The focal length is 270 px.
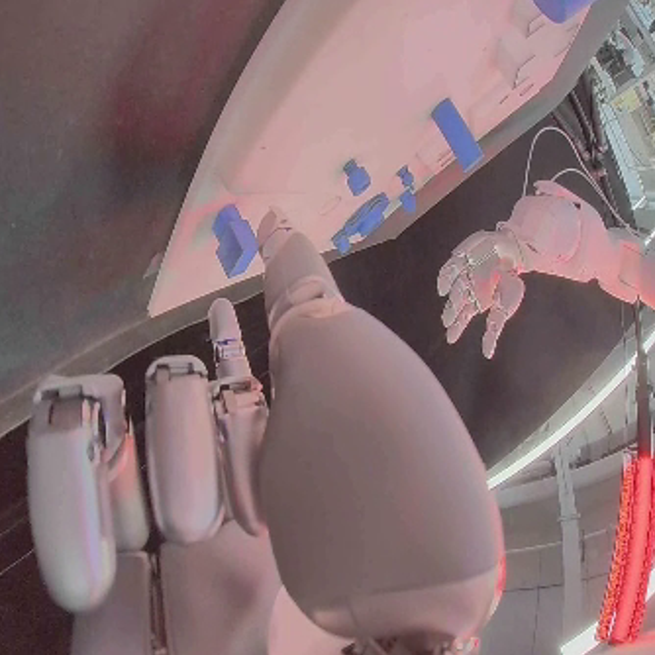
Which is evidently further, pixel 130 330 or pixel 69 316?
pixel 130 330

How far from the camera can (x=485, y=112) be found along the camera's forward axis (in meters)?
0.234

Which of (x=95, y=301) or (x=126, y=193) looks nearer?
(x=126, y=193)

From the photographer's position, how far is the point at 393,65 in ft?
0.274

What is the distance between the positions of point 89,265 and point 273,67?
99mm

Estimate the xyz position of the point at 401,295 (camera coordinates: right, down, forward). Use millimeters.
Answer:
(304, -108, 1076)

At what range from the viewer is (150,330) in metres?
0.187

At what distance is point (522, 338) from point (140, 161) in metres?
1.354

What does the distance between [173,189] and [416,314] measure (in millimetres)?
1091

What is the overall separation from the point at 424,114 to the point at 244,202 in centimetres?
11.7

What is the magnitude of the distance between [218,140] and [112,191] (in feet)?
0.138

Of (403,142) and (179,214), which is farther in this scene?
(403,142)

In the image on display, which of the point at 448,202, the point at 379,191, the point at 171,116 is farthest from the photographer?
the point at 448,202

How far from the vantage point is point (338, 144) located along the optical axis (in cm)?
11.9

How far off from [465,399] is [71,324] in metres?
1.325

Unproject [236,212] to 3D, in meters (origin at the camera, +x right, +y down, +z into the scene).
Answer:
(-0.046, -0.048, 0.126)

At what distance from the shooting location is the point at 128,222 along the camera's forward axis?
3.46 inches

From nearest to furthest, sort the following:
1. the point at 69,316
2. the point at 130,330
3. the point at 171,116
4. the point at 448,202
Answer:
the point at 171,116
the point at 69,316
the point at 130,330
the point at 448,202

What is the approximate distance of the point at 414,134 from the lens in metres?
0.162

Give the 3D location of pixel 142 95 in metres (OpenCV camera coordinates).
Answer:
(-0.050, -0.054, 0.053)

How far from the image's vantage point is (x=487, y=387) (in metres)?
1.108

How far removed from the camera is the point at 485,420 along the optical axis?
3.733 feet

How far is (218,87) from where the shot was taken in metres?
0.070
